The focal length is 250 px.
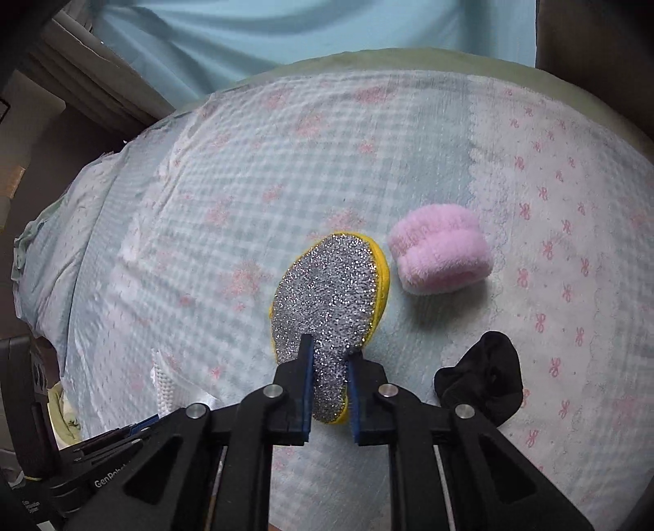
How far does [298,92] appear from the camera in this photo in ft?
0.996

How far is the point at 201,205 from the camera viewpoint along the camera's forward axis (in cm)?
30.7

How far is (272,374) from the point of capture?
0.684ft

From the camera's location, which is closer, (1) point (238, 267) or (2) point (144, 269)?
(1) point (238, 267)

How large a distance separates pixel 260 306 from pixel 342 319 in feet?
0.426

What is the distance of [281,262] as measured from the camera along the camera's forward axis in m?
0.235

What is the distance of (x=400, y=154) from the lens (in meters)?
0.220

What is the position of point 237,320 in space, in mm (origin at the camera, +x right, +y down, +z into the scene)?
(-89, 42, 236)

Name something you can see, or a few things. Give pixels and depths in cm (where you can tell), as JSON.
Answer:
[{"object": "pink fluffy roll", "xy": [442, 254], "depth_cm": 13.6}, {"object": "light blue curtain", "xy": [286, 29]}, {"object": "black sock", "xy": [482, 380], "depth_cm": 12.5}, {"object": "bedspread", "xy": [245, 184], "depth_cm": 28.3}]

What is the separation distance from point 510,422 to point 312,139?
13.60 inches

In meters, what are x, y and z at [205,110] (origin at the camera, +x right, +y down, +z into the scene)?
(-0.253, -0.349, 0.390)

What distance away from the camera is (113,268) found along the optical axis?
392mm

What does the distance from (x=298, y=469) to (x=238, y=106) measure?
0.535m

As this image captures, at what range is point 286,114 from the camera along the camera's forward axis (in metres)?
0.297

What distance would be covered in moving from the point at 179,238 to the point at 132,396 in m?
0.269

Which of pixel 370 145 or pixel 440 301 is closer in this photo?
pixel 440 301

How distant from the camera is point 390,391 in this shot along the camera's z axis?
0.076 metres

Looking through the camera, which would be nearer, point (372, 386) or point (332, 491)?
point (372, 386)
